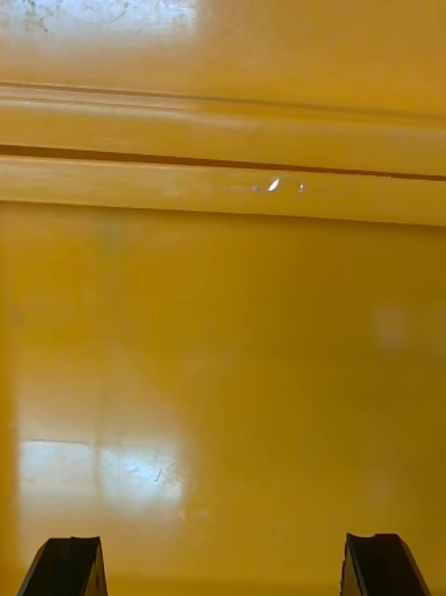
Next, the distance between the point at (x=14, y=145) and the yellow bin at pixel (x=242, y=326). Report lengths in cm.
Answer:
approx. 13.3cm
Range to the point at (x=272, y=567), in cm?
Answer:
approx. 31.3cm
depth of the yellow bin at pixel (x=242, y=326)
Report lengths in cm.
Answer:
approx. 26.3cm
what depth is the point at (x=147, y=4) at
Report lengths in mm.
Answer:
approx. 218mm
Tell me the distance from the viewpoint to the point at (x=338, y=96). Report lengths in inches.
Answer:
approx. 9.0in
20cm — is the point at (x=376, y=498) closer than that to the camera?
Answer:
no
